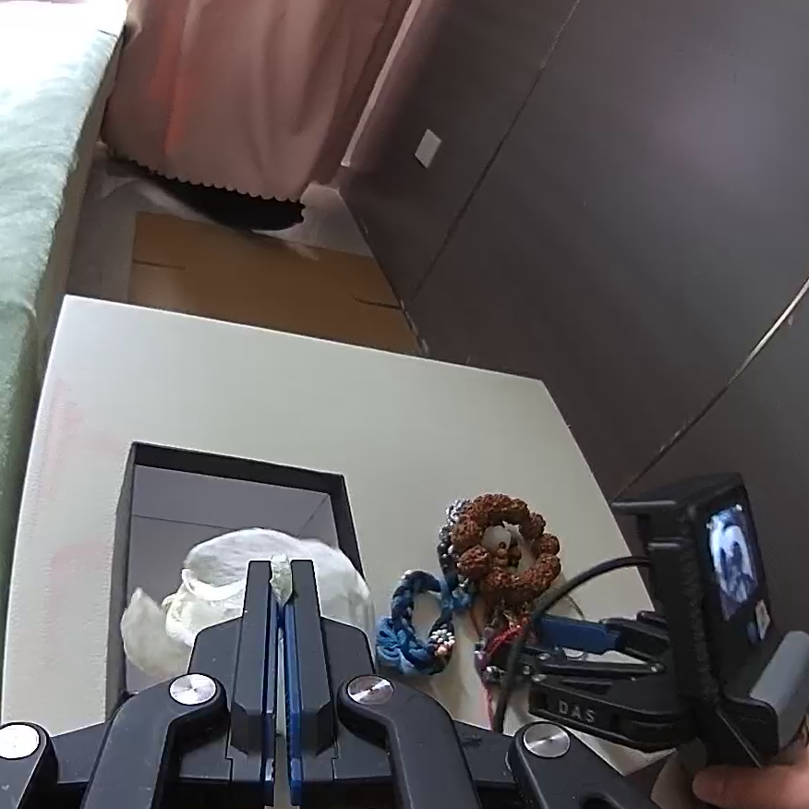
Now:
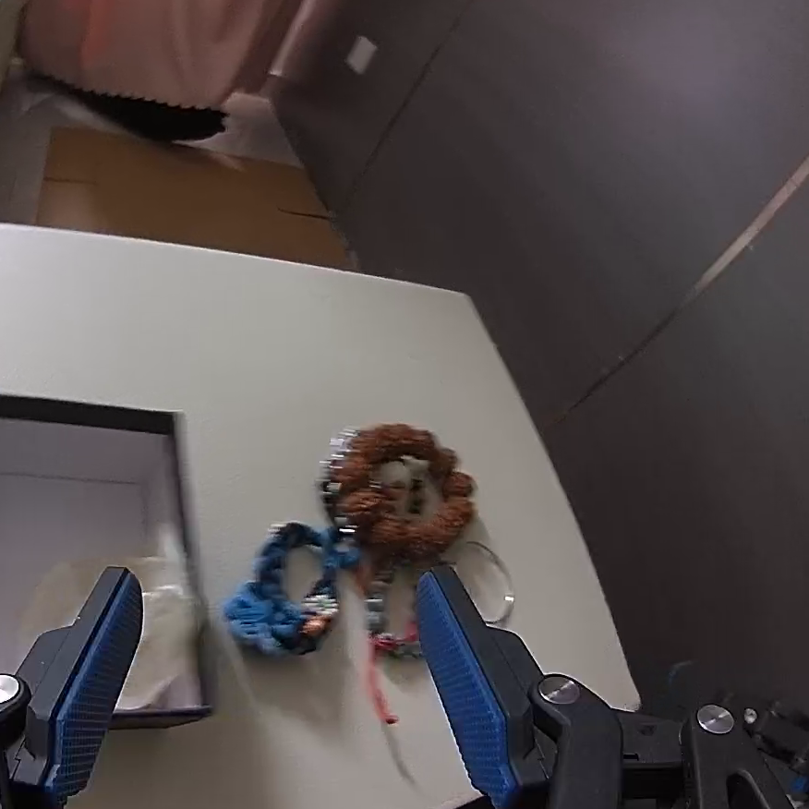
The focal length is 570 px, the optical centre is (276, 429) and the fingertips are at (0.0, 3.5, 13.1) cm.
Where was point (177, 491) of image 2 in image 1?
[341, 540]
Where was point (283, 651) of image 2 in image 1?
[416, 672]
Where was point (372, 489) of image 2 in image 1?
[482, 546]
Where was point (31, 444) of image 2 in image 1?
[214, 497]
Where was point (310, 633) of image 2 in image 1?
[439, 657]
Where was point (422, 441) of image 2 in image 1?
[517, 509]
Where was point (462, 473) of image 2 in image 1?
[550, 534]
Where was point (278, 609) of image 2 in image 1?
[411, 639]
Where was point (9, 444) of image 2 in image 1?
[194, 496]
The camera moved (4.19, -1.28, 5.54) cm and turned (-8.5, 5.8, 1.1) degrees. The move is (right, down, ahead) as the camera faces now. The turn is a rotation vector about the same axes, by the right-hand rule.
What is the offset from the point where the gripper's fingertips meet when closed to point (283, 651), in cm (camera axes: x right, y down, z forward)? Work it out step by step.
Same point in image 1: (416, 672)
Lens distortion: too large to triangulate
Estimated depth ≈ 22.6 cm
Right of the camera ≈ 0.3 cm
Down from the camera ≈ 9.3 cm
From the fingertips = (right, down, depth) − fingertips = (0.3, 9.3, 22.6) − (0.0, 3.5, 13.1) = (0.3, 5.8, 9.5) cm
Between the fingers? no
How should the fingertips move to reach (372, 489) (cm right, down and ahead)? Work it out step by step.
Same point in image 1: (482, 546)
Lens distortion: too large to triangulate
Estimated depth ≈ 29.5 cm
Right of the camera = (x − centre x) × depth ÷ focal length = (372 − 276) × 29.5 ÷ 570 = 5.0 cm
Down from the camera = (y − centre y) × depth ÷ focal length = (489 − 429) × 29.5 ÷ 570 = 3.1 cm
From the fingertips = (right, down, depth) − fingertips = (5.0, 3.1, 29.5) − (0.0, 3.5, 13.1) = (5.0, -0.4, 16.4) cm
Between the fingers? no
